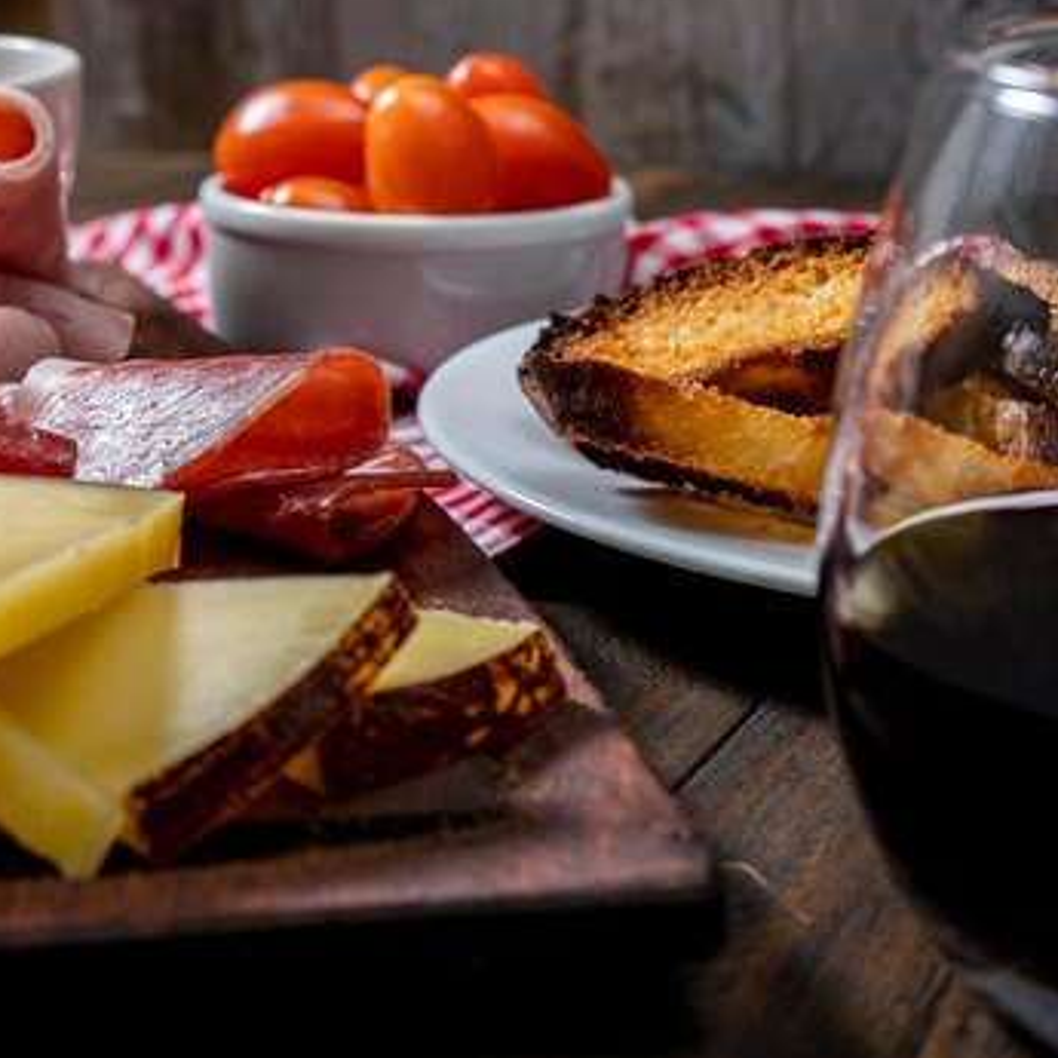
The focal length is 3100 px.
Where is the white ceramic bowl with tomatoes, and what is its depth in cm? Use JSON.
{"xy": [406, 213], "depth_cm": 77.0}
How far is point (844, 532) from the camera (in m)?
0.428
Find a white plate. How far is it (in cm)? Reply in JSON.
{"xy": [590, 492], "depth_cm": 58.3}
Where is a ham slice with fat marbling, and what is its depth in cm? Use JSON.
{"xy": [243, 440], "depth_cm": 57.8}
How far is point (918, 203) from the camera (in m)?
0.429
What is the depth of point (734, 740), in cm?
51.7
